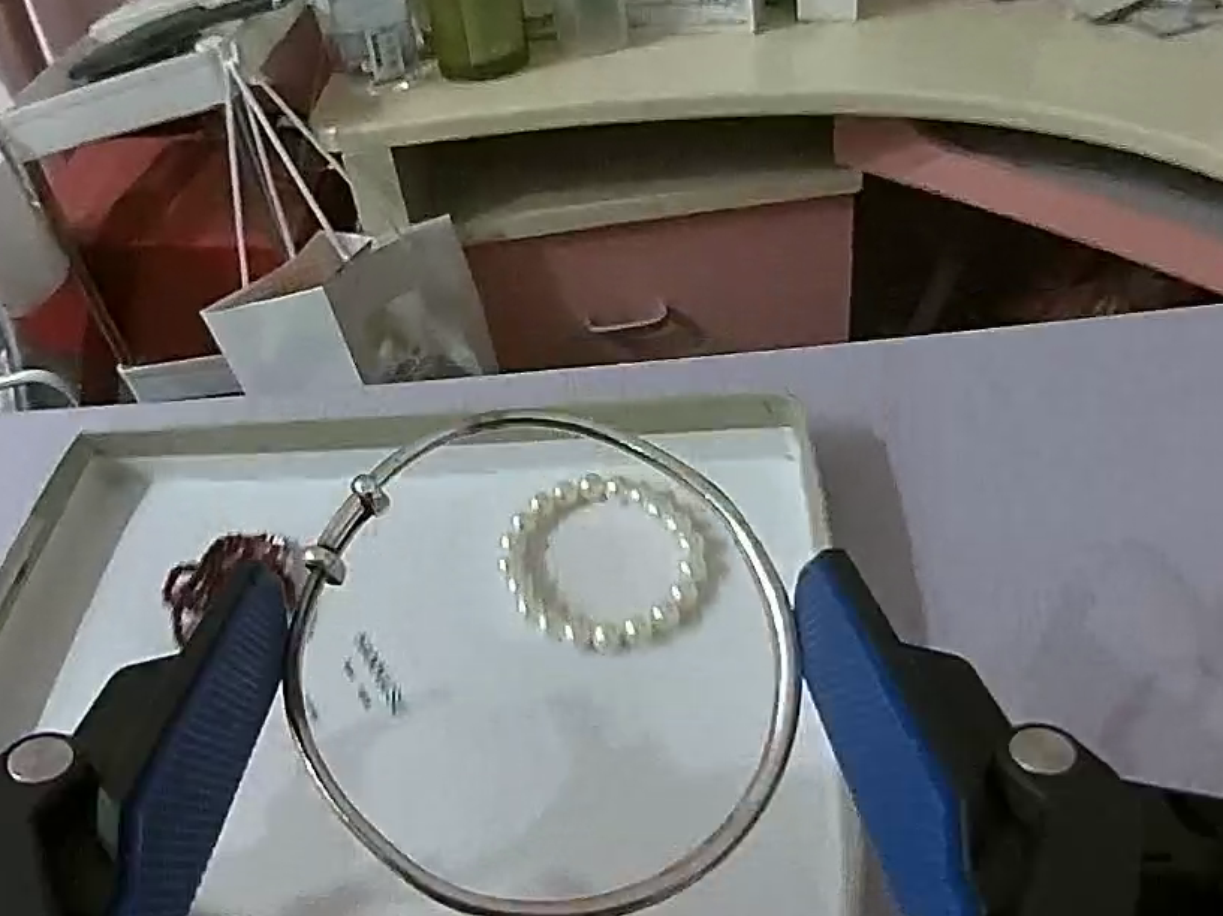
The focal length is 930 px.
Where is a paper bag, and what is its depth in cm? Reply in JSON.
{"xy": [358, 312], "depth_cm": 64.0}
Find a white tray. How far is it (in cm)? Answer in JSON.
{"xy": [524, 764], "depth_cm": 24.7}
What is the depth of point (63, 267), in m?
0.655
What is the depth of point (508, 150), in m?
0.733
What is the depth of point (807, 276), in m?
0.734
